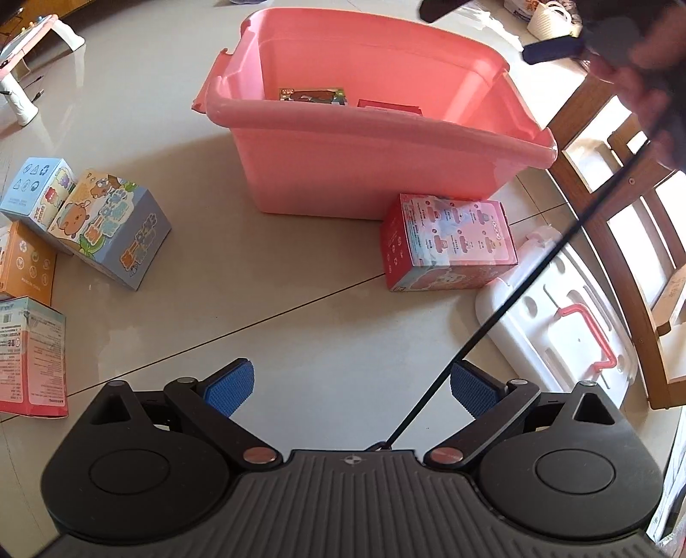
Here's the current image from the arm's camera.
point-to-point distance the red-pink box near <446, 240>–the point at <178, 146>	33.8 centimeters
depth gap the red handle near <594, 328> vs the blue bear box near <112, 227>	7.3 centimeters
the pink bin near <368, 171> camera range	24.5 centimeters
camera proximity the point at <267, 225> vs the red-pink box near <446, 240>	the red-pink box near <446, 240>
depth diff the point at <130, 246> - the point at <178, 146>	-9.8 centimeters
